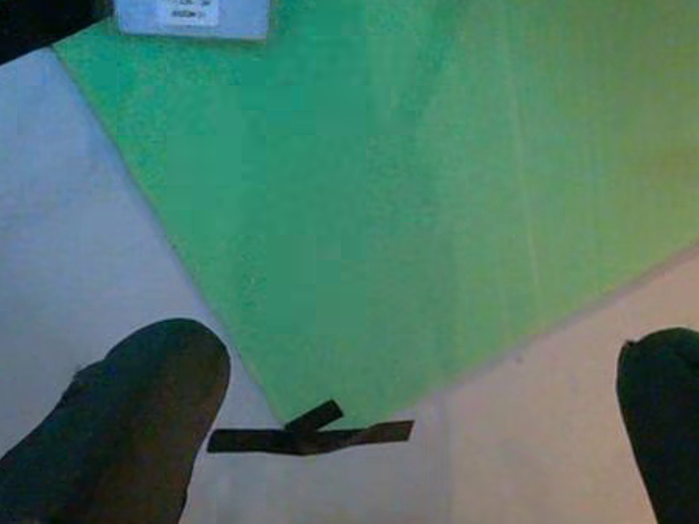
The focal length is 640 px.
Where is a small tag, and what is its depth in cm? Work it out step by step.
Pixel: (184, 6)
Opposite edges: (155, 6), (218, 8)
Size in pixels = √((218 - 155)² + (8 - 6)²) = 63 px
Real size ≈ 2.0 cm
Depth = focal length · real size / size in pixels = 640 · 2.0 / 63 = 20.3 cm
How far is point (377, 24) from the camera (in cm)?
24.2
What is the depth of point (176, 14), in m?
0.208
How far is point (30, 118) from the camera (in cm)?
21.0
